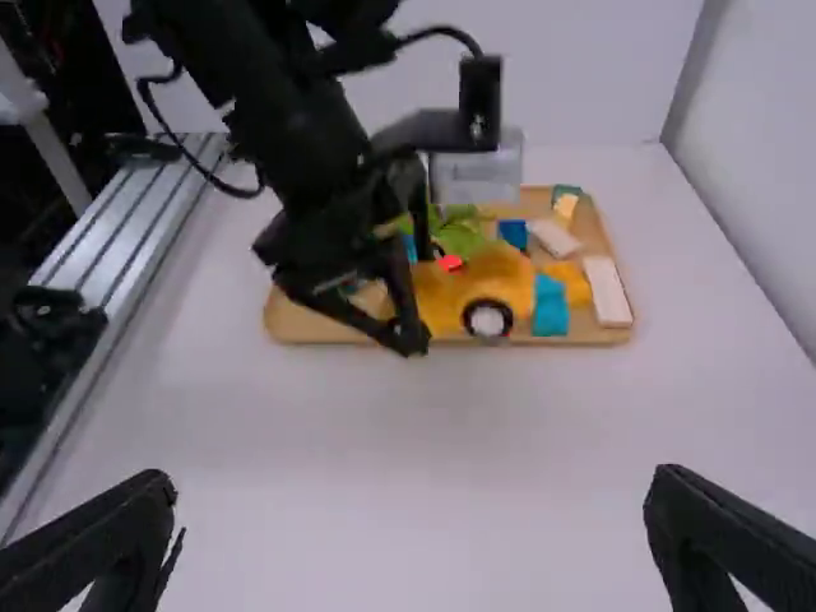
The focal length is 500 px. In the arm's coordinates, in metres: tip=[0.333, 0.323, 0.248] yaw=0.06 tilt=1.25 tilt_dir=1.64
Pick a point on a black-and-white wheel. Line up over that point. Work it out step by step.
Black-and-white wheel: at (487, 320)
Spot straight below the gripper: below the picture
Offset right in the picture ≈ 0.067 m
Offset up in the picture ≈ 0.302 m
Picture right, in the arm's axes = (cos(yaw), sin(yaw)) = (cos(0.06), sin(0.06)) = (0.998, 0.060)
Picture up, in the arm's axes = (-sin(yaw), cos(yaw)) = (-0.060, 0.998)
Move = offset right * picture right + offset up * picture up = 0.067 * (0.998, 0.060) + 0.302 * (-0.060, 0.998) = (0.049, 0.305) m
New position = tip + move = (0.333, 0.323) + (0.049, 0.305) = (0.382, 0.628) m
Distance to move = sqrt(0.049^2 + 0.305^2) = 0.309 m
Lined up before moving (within 0.02 m)? 0.309 >= 0.02, so no
